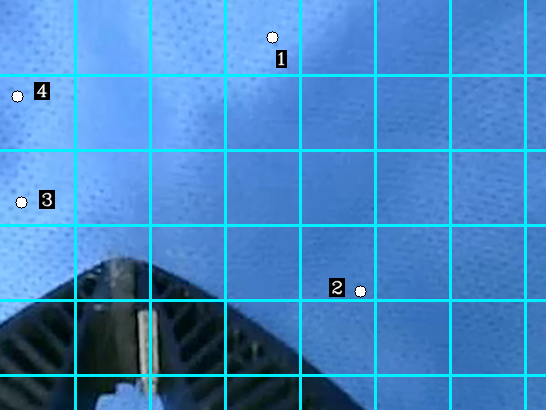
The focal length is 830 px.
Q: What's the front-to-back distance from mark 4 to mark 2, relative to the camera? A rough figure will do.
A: It's 23 millimetres farther away.
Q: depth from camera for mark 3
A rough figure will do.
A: Depth: 142 millimetres.
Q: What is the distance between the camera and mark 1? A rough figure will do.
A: 143 millimetres, roughly.
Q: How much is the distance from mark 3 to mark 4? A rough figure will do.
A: Best guess: 19 millimetres.
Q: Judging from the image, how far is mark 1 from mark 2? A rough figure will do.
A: About 51 millimetres, straight-line.
